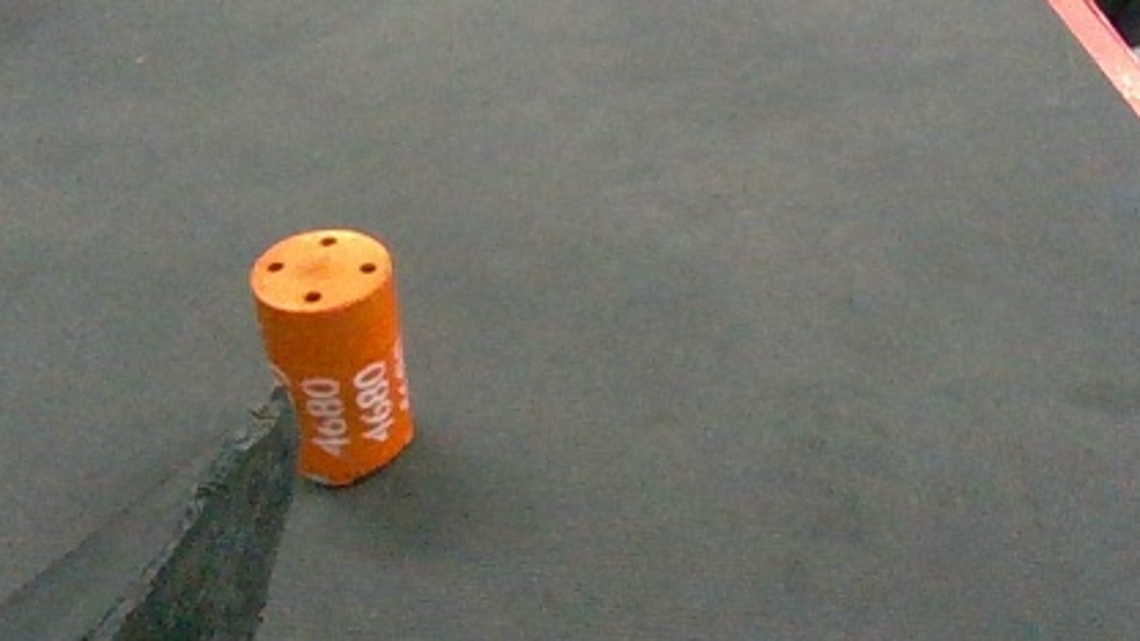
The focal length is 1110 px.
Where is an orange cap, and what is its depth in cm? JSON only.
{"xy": [327, 291], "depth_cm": 35.0}
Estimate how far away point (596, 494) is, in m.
0.385
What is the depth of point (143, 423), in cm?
41.1
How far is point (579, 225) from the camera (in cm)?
53.8
